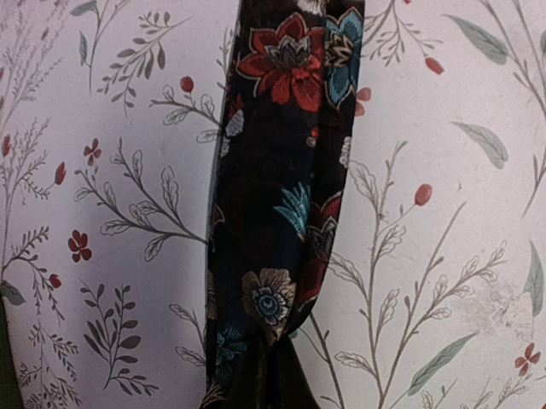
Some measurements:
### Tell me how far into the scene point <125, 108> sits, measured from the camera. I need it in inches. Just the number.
5

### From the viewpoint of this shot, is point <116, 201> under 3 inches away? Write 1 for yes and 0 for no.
0

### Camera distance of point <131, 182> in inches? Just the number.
4

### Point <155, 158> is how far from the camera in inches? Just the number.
4

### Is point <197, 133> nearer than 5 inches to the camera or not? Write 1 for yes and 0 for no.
1

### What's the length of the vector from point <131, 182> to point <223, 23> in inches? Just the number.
3

